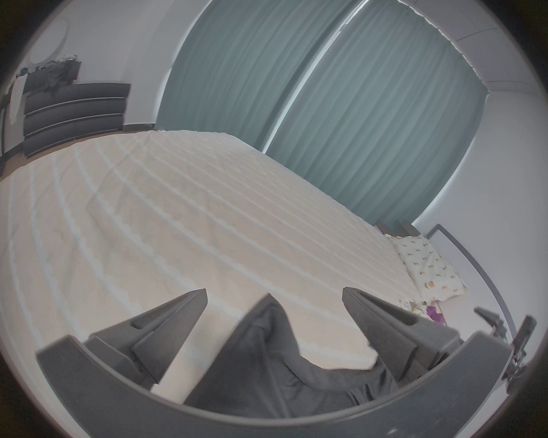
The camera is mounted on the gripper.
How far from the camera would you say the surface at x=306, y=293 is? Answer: 0.282 m
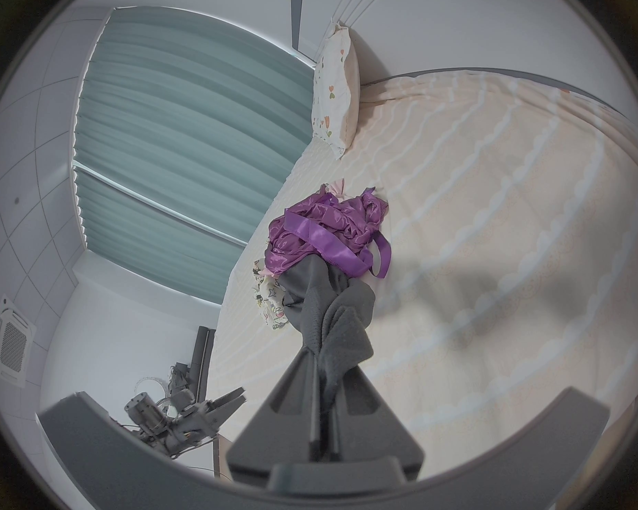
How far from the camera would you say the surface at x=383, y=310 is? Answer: 0.231 m
